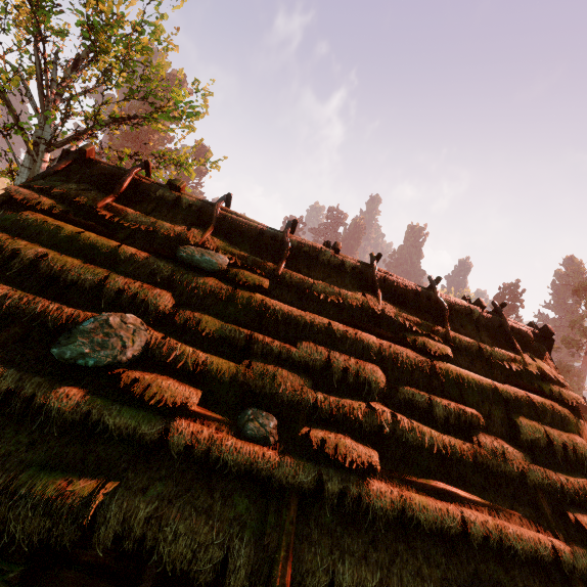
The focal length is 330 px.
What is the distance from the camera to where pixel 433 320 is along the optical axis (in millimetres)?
7532

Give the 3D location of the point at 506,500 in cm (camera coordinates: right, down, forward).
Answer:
(325, 315, 491)

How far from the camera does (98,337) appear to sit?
14.3 ft

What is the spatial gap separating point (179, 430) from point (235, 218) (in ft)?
16.1

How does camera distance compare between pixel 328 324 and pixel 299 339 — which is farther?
pixel 328 324

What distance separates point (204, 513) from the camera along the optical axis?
3.58 meters

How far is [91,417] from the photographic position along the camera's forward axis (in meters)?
3.80

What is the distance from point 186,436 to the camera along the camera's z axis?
13.0 feet

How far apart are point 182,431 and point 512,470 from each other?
16.9ft

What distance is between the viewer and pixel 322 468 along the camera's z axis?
4.17 meters

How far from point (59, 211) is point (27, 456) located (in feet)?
14.1

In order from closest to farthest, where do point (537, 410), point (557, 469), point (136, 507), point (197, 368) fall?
point (136, 507)
point (197, 368)
point (557, 469)
point (537, 410)

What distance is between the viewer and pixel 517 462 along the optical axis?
5287 millimetres

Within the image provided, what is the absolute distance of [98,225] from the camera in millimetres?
6146

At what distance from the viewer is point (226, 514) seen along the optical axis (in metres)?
3.64

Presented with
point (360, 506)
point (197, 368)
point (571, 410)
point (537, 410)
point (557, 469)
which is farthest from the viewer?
point (571, 410)

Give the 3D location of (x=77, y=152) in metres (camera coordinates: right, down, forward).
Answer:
(-4.89, -3.18, 7.52)

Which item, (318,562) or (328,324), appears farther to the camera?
(328,324)

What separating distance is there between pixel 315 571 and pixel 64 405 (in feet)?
10.9

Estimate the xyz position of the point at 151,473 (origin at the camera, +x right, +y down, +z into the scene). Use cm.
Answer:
(-158, 202, 371)

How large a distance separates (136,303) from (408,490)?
4779mm

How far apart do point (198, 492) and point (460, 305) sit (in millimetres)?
7027

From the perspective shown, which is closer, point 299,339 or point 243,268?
point 299,339
